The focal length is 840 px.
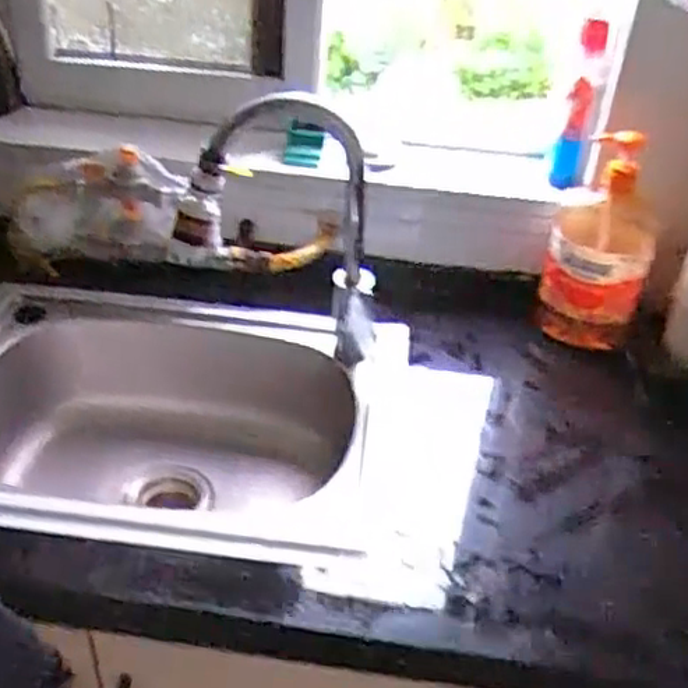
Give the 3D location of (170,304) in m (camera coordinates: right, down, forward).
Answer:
(-0.219, -0.049, 1.060)

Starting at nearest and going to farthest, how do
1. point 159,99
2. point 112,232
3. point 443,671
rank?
point 443,671 → point 112,232 → point 159,99

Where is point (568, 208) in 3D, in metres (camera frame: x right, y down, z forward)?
(0.270, -0.162, 1.037)

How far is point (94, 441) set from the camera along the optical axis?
3.517 feet

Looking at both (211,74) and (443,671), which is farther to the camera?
(211,74)

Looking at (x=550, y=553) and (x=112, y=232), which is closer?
(x=550, y=553)

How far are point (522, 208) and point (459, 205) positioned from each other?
3.05 inches

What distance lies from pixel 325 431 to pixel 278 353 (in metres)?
0.115

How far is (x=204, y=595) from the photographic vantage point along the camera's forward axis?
0.750 meters

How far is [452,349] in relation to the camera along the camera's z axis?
108.8 centimetres

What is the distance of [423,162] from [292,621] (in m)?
0.621

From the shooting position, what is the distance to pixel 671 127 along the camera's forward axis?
119.2cm

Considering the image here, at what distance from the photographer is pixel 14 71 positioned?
44.85 inches

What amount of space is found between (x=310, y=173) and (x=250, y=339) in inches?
8.71

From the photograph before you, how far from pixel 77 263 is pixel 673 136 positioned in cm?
82.8

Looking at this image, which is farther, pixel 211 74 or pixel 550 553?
pixel 211 74

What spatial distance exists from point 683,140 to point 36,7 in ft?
2.897

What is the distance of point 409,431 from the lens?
3.751 ft

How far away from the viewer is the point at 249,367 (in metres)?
1.066

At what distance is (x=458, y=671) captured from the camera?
2.389 ft

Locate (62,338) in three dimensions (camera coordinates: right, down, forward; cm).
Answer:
(-36.1, -0.7, 106.7)

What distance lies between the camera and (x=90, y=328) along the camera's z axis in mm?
1068

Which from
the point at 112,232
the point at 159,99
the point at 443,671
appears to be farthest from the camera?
the point at 159,99
